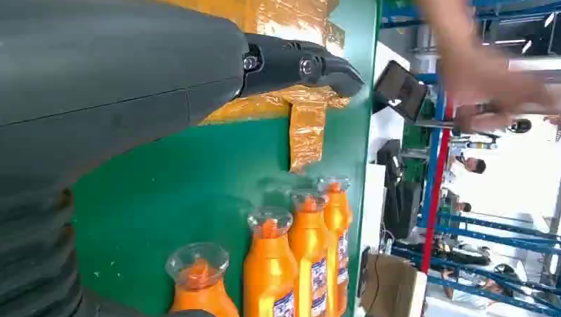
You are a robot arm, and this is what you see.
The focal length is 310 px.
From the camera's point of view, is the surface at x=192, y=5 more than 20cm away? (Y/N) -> Y
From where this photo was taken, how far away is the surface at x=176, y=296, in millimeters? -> 308mm
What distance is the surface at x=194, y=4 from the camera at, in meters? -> 0.309m
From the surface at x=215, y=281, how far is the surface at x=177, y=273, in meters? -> 0.038m
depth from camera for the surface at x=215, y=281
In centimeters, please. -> 30.5cm
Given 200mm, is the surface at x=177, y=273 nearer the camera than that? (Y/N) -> N
